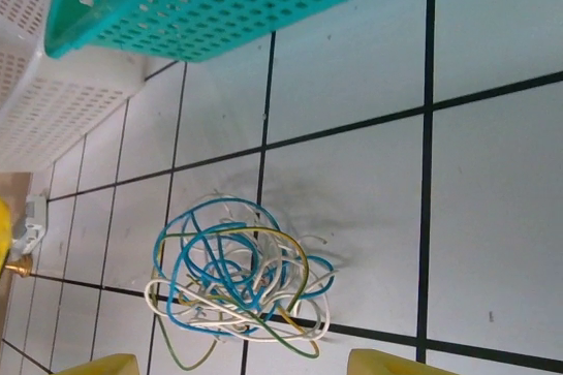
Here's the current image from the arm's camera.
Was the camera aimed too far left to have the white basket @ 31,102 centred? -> no
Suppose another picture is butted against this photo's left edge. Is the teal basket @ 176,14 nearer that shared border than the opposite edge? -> yes
